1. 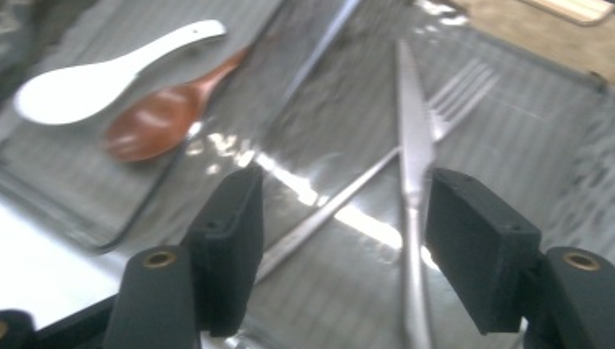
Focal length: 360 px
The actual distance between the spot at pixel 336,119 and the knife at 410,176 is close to 2.4 inches.
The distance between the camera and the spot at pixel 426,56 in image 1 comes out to 9.8 inches.
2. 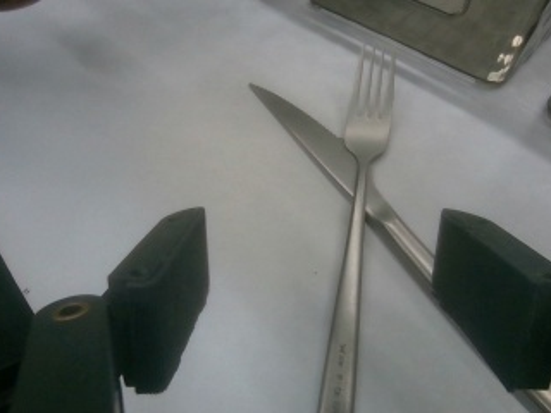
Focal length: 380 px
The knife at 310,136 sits 8.2 inches from the camera.
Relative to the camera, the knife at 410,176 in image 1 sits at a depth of 8.7 inches.
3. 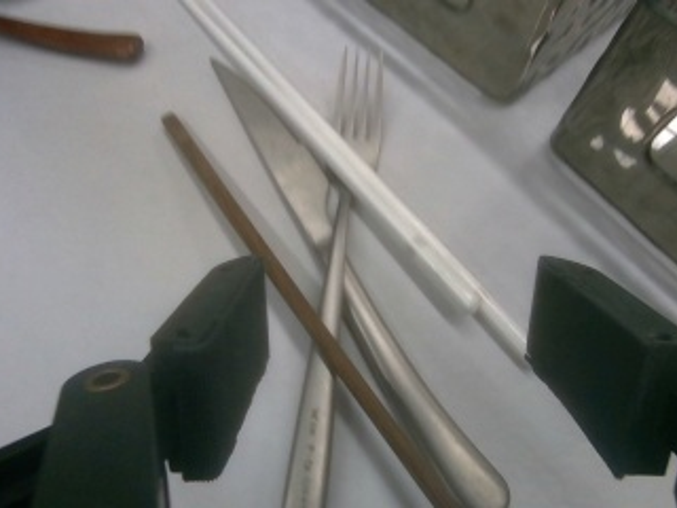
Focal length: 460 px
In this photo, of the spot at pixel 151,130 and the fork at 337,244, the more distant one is the spot at pixel 151,130.
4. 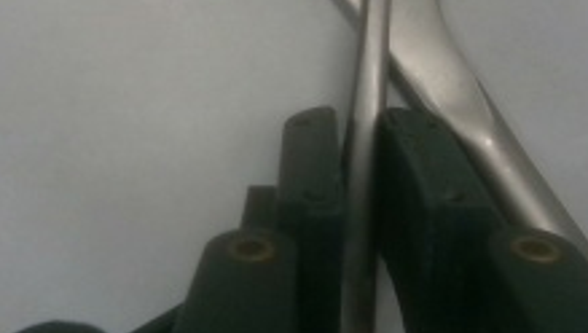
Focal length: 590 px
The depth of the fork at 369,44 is 4.3 inches.
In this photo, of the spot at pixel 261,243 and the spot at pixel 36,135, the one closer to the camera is the spot at pixel 261,243.
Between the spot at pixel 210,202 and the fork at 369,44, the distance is 1.7 inches.
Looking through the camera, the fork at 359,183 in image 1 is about 8.8 inches away.
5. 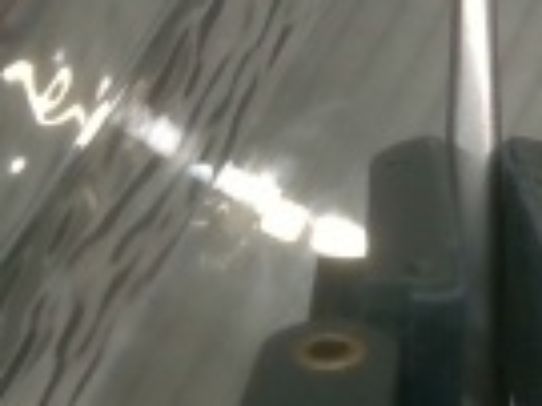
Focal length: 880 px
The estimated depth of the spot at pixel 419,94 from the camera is 8.6 inches.
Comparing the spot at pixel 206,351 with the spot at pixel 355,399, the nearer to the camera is the spot at pixel 355,399.
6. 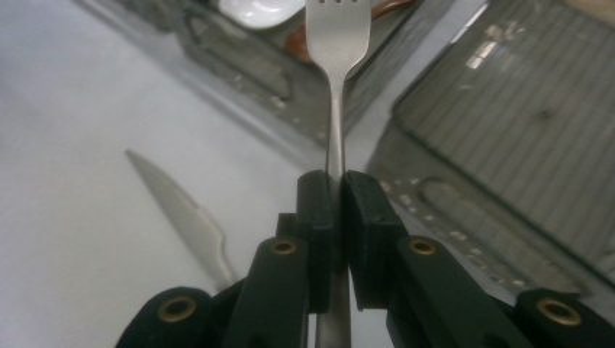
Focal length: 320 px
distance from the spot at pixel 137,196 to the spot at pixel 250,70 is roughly 4.5 inches
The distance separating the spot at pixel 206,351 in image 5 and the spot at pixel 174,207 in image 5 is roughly 1.4 inches.
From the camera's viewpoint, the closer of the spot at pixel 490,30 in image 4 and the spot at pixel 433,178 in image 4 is the spot at pixel 433,178 in image 4.
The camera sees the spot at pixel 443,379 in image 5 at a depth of 2.9 inches.
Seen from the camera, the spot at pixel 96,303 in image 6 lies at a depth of 7.4 inches.
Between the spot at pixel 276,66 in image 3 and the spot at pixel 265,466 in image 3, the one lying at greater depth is the spot at pixel 276,66 in image 3.
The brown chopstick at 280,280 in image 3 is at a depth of 6.7 inches.
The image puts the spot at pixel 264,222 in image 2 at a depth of 7.3 inches.
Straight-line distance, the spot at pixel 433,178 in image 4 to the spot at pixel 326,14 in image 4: 2.0 inches.
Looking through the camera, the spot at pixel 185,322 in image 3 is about 2.9 inches away.
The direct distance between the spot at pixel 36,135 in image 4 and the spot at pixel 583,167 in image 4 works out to 4.2 inches.
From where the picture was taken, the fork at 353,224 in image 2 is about 7.0 inches away.
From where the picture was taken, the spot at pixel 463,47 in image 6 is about 10.0 inches away.
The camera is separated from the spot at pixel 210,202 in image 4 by 4.4 inches.
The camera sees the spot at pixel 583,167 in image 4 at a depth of 4.4 inches.
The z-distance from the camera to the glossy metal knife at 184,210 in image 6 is 8.2 inches.
